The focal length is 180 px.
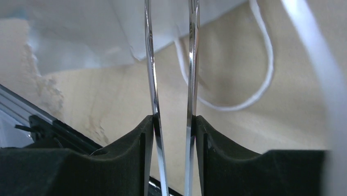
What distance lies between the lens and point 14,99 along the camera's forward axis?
0.406 meters

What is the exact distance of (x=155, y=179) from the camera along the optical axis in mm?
270

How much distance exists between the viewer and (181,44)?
18.5cm

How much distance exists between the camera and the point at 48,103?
345mm

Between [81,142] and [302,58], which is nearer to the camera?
[302,58]

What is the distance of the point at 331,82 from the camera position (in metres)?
0.138

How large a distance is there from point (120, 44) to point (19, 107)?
0.363m

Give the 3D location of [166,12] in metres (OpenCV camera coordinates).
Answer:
(-0.010, -0.091, 0.181)

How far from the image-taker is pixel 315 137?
0.509 feet

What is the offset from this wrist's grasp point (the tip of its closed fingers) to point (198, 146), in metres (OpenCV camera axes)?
(0.016, 0.016, -0.028)

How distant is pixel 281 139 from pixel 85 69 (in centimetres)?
27.2

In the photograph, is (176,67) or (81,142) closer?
(176,67)

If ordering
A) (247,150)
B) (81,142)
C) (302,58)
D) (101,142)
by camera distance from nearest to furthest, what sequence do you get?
(247,150) < (302,58) < (101,142) < (81,142)

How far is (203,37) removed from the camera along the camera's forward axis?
173 mm

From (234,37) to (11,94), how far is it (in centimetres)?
50.7

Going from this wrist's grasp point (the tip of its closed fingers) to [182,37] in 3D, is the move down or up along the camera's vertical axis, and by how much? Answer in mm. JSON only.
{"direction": "up", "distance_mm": 81}

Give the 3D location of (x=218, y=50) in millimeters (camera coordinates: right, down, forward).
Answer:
(40, -48, 170)

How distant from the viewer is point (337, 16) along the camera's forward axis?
12.6 cm

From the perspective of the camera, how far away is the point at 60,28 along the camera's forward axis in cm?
26.7

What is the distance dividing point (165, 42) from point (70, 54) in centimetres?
17.5

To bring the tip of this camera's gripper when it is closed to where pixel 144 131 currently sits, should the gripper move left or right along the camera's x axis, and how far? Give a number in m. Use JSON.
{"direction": "left", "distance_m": 0.017}

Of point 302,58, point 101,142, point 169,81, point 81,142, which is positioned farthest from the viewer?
point 81,142

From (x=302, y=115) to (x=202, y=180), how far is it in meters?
0.114

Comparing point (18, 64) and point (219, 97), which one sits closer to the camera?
point (219, 97)

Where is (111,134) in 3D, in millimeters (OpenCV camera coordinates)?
(-106, 55, 285)

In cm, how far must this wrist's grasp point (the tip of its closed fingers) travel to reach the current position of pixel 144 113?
9.8

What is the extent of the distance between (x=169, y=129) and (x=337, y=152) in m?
0.168
